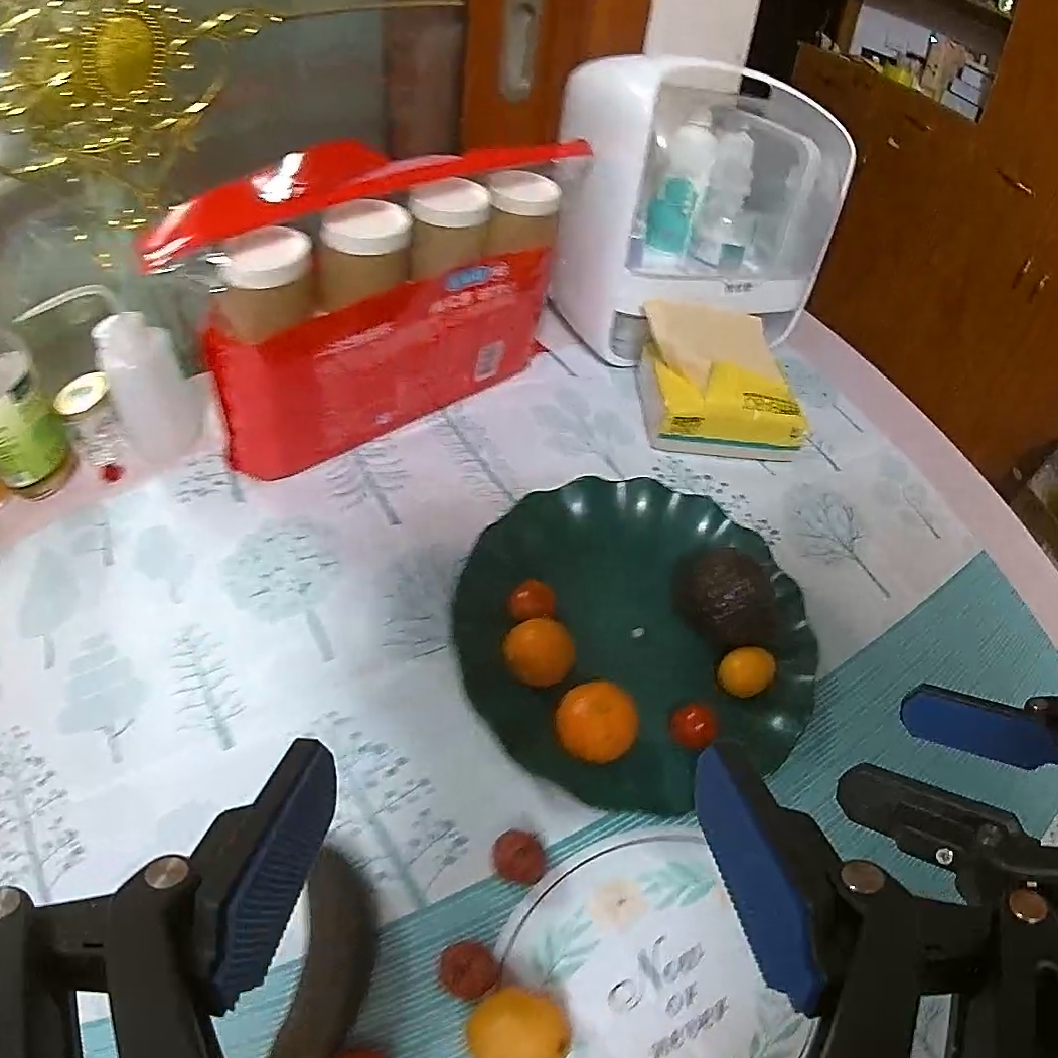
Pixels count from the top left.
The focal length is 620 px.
> Which side, right or left, should the arm veer to deliberately nudge the dark cucumber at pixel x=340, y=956?
Left.
> If someone blew on the dark cucumber from the side facing the middle of the photo, which way would it drift in the image, left or right?
Left.
